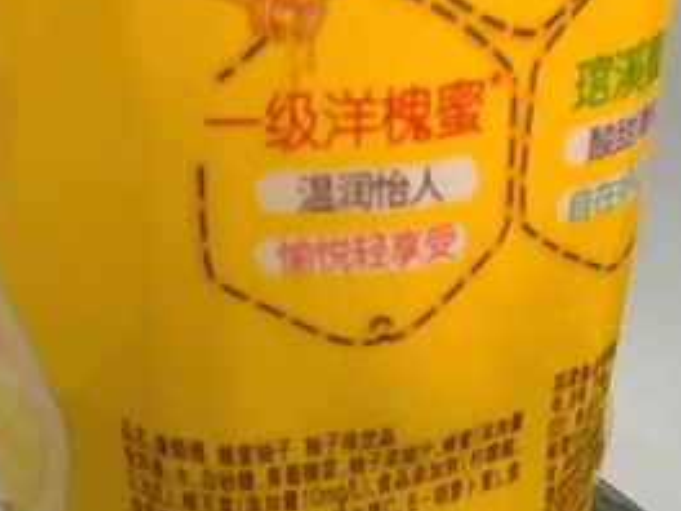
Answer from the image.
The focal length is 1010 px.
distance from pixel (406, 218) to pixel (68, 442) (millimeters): 34
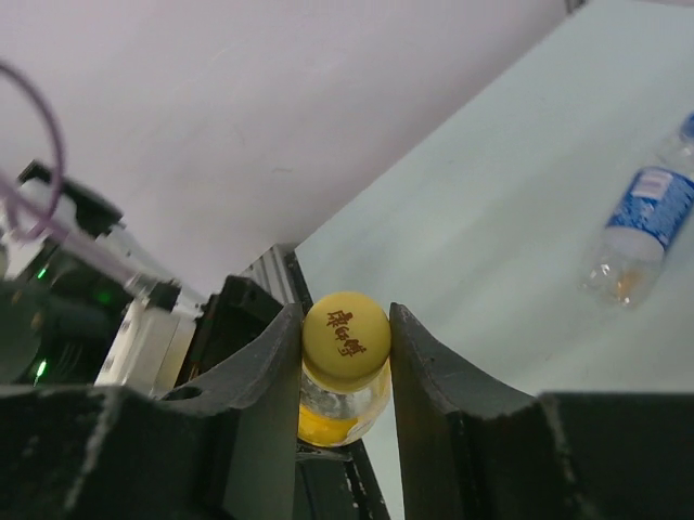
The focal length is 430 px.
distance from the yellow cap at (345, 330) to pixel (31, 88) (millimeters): 715
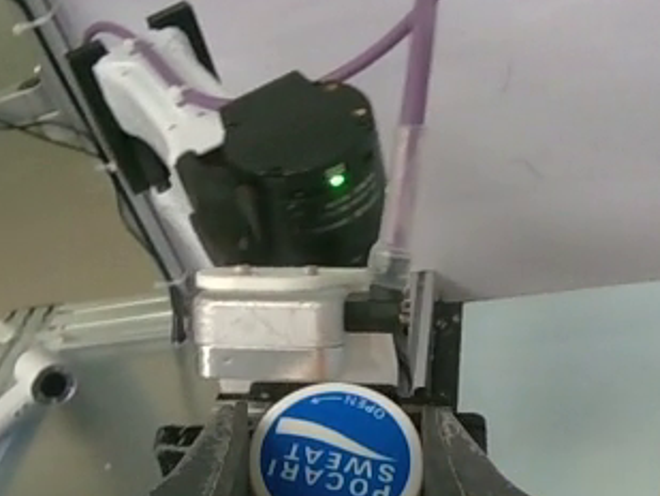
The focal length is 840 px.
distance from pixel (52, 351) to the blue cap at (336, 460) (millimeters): 978
